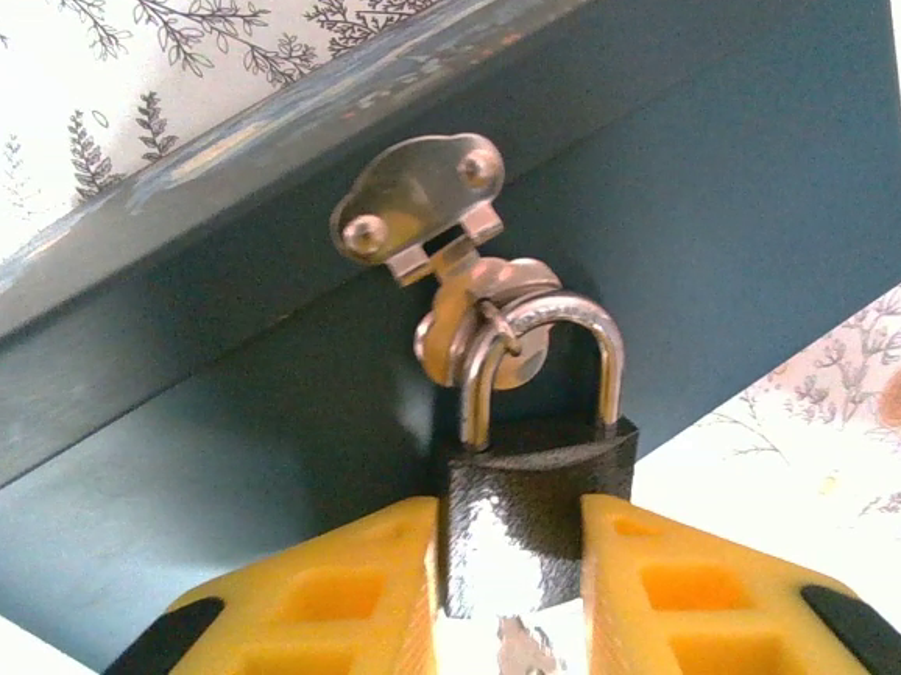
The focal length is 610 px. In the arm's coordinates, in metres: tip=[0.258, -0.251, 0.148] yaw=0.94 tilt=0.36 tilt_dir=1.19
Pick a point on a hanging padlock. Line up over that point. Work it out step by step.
Hanging padlock: at (532, 473)
Where the gripper would land: (509, 524)
Error right in the picture ≈ 0.003 m
Error up in the picture ≈ 0.011 m
Picture right, in the arm's axes = (cos(yaw), sin(yaw)) = (cos(0.94), sin(0.94)) = (0.590, 0.808)
Picture up, in the arm's axes = (-sin(yaw), cos(yaw)) = (-0.808, 0.590)
Move = error right * picture right + error up * picture up = 0.003 * (0.590, 0.808) + 0.011 * (-0.808, 0.590) = (-0.007, 0.009) m
New position = tip + move = (0.258, -0.251) + (-0.007, 0.009) = (0.251, -0.242) m
Distance to move = sqrt((-0.007)^2 + 0.009^2) = 0.011 m
Lined up before the move (within 0.02 m)? 0.011 < 0.02, so yes
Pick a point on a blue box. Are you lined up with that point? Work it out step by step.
Blue box: at (742, 161)
Where the gripper would land: (509, 524)
Error right in the picture ≈ 0.046 m
Error up in the picture ≈ 0.051 m
Picture right, in the arm's axes = (cos(yaw), sin(yaw)) = (cos(0.94), sin(0.94)) = (0.590, 0.808)
Picture up, in the arm's axes = (-sin(yaw), cos(yaw)) = (-0.808, 0.590)
Move = error right * picture right + error up * picture up = 0.046 * (0.590, 0.808) + 0.051 * (-0.808, 0.590) = (-0.014, 0.067) m
New position = tip + move = (0.258, -0.251) + (-0.014, 0.067) = (0.244, -0.184) m
Distance to move = sqrt((-0.014)^2 + 0.067^2) = 0.068 m
Lined up (within 0.02 m)? 0.068 >= 0.02, so no
